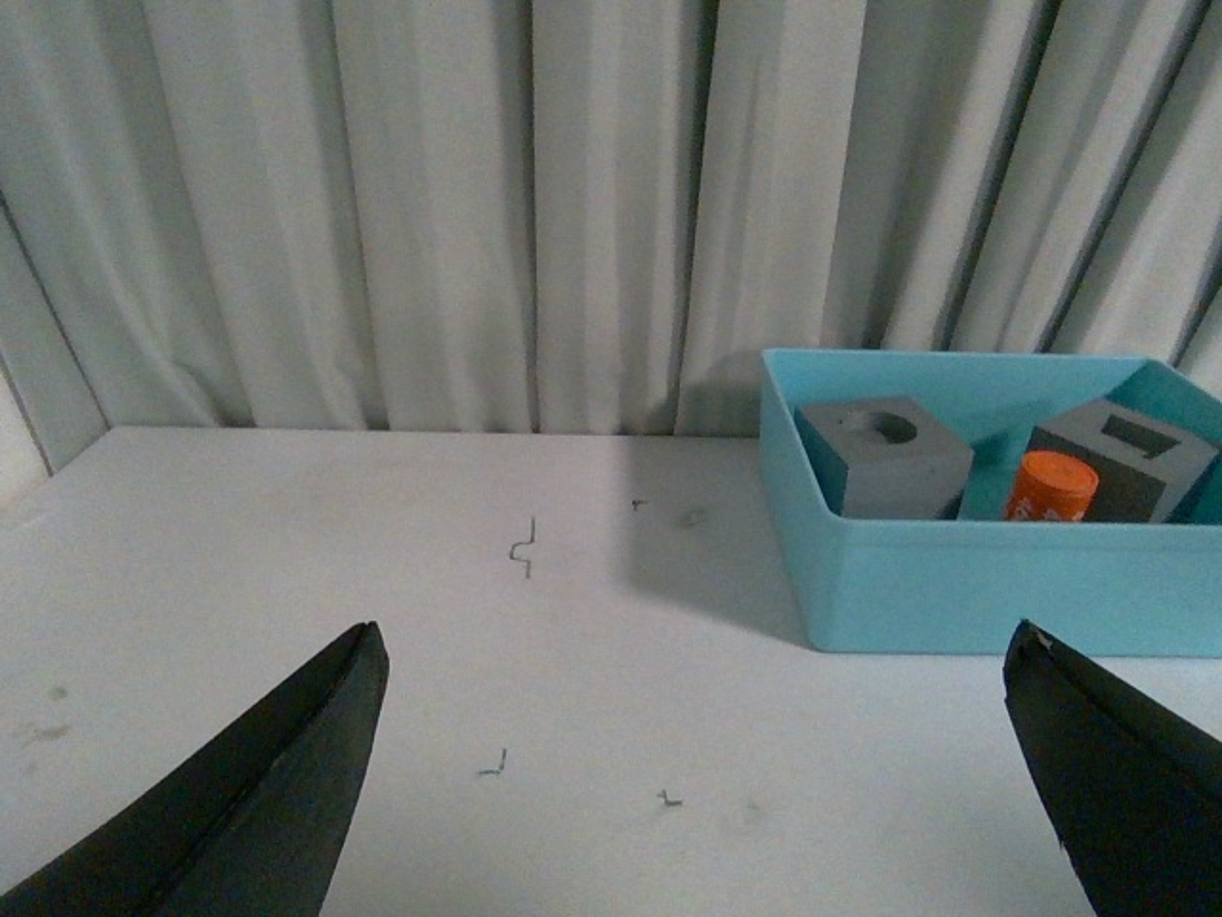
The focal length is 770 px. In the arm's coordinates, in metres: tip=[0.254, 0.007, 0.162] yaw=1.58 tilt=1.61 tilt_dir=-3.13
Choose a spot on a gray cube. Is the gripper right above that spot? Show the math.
Gray cube: at (888, 463)
Spot straight below the gripper: below the picture
Gap right in the picture ≈ 0.176 m
Gap up in the picture ≈ 0.351 m
Picture right, in the arm's axes = (cos(yaw), sin(yaw)) = (cos(1.58), sin(1.58)) = (-0.009, 1.000)
Picture up, in the arm's axes = (-sin(yaw), cos(yaw)) = (-1.000, -0.009)
Move = gap right × picture right + gap up × picture up = 0.176 × (-0.009, 1.000) + 0.351 × (-1.000, -0.009) = (-0.353, 0.173) m
New position = tip + move = (0.254, 0.007) + (-0.353, 0.173) = (-0.099, 0.180) m
Length of the move = √((-0.353)² + 0.173²) = 0.393 m
Lined up (within 0.02 m)? 0.393 ≥ 0.02, so no
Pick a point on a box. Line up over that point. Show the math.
Box: at (881, 583)
Spot straight below the gripper: below the picture
Gap right in the picture ≈ 0.149 m
Gap up in the picture ≈ 0.264 m
Picture right, in the arm's axes = (cos(yaw), sin(yaw)) = (cos(1.58), sin(1.58)) = (-0.009, 1.000)
Picture up, in the arm's axes = (-sin(yaw), cos(yaw)) = (-1.000, -0.009)
Move = gap right × picture right + gap up × picture up = 0.149 × (-0.009, 1.000) + 0.264 × (-1.000, -0.009) = (-0.265, 0.147) m
New position = tip + move = (0.254, 0.007) + (-0.265, 0.147) = (-0.011, 0.154) m
Length of the move = √((-0.265)² + 0.147²) = 0.303 m
Lined up to begin with (within 0.02 m)? 0.303 ≥ 0.02, so no
